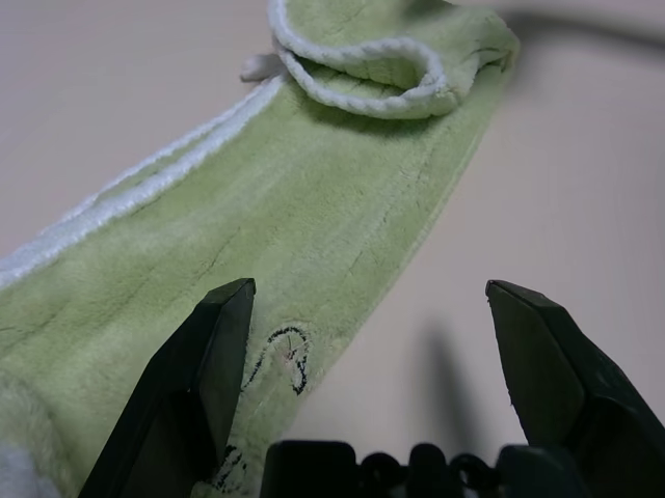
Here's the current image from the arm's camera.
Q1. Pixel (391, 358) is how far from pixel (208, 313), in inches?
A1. Close to 3.1 inches.

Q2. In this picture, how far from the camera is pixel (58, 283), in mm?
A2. It's roughly 144 millimetres from the lens.

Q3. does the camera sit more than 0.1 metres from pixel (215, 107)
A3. yes

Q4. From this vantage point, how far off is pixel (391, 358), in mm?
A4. Roughly 152 millimetres.

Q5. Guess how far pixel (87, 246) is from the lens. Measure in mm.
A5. Close to 153 millimetres.

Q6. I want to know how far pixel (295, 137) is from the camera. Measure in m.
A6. Approximately 0.198 metres.

